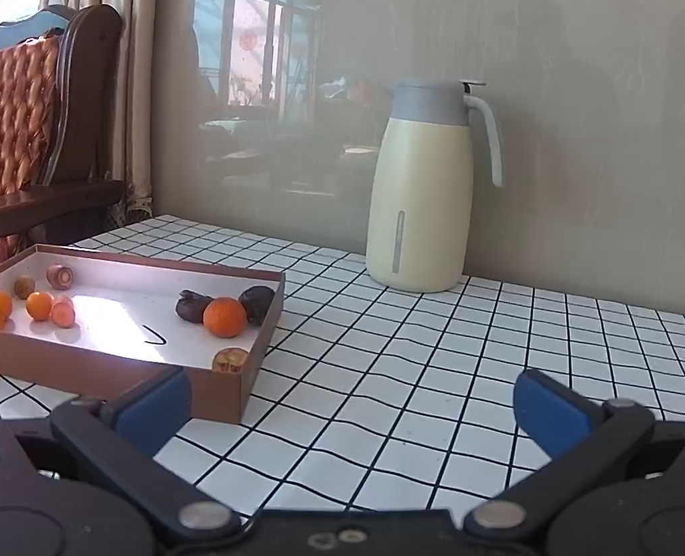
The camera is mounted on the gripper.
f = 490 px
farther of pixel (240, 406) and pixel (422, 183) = pixel (422, 183)
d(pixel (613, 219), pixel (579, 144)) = 0.116 meters
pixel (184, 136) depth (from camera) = 0.871 meters
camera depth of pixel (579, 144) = 0.621 meters
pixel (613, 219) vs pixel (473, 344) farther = pixel (613, 219)
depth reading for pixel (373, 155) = 0.743 meters
